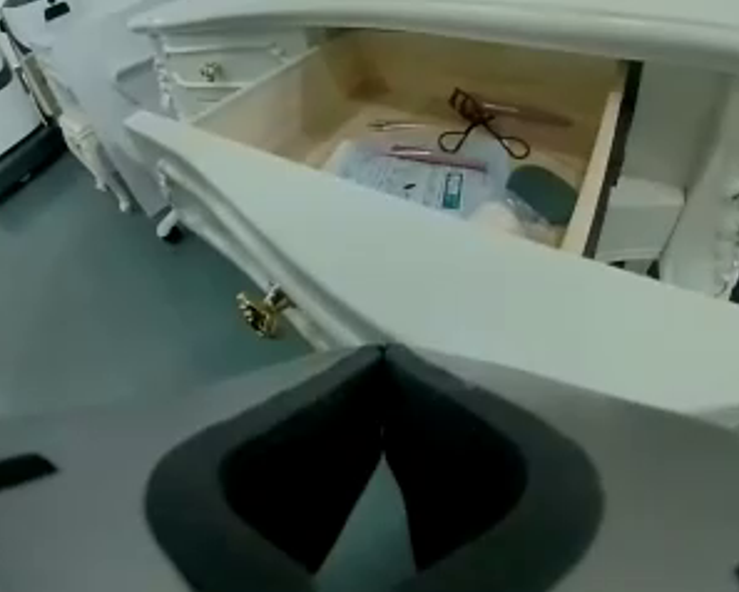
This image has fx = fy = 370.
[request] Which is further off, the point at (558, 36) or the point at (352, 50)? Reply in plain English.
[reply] The point at (352, 50) is further away.
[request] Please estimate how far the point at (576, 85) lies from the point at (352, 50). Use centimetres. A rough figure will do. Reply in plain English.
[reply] ~26cm
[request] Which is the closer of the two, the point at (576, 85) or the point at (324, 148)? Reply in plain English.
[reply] I'd say the point at (576, 85).
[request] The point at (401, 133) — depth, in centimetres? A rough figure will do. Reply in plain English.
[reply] Depth: 34cm.
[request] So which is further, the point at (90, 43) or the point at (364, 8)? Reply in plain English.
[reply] The point at (90, 43) sits farther back.
